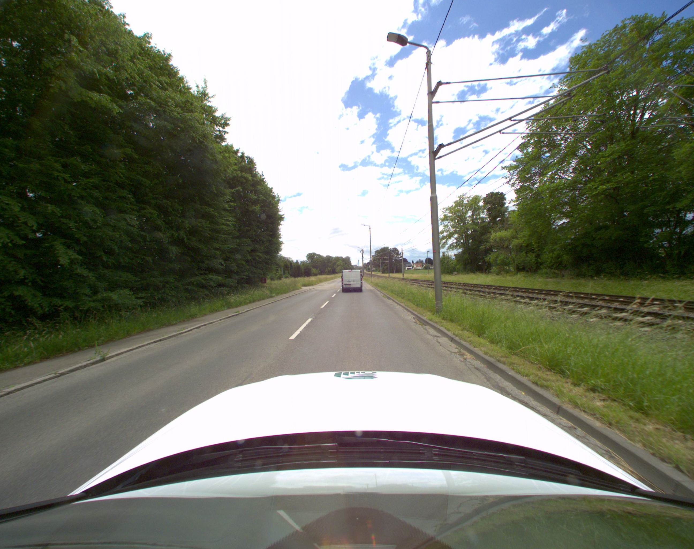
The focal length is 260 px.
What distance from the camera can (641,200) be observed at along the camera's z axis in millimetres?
18967

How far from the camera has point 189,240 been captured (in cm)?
1334

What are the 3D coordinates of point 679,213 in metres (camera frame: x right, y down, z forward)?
(23.05, -4.13, 18.25)

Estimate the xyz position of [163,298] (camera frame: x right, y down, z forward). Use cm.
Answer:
(-973, 131, 1339)

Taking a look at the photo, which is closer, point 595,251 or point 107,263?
point 107,263

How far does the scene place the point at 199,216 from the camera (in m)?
14.2

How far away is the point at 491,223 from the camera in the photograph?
154ft

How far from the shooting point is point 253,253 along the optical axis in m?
23.4

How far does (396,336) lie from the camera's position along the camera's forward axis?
20.9 feet

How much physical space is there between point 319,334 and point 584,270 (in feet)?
91.4

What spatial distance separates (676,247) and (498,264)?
2060 centimetres

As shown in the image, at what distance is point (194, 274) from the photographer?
1461cm

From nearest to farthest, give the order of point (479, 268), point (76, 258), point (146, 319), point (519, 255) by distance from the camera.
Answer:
point (76, 258)
point (146, 319)
point (519, 255)
point (479, 268)

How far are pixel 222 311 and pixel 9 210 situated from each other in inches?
309

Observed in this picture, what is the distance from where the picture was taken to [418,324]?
7886mm

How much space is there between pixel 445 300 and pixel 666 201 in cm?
1756

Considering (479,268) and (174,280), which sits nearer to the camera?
(174,280)

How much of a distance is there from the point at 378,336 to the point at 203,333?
17.7 ft

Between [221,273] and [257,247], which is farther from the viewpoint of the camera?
[257,247]

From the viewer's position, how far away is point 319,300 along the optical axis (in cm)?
1605

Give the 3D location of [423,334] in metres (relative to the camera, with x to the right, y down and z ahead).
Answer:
(1.77, 1.50, 6.38)

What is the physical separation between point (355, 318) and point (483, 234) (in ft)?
158

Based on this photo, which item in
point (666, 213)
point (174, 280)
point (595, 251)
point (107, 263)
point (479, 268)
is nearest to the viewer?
point (107, 263)
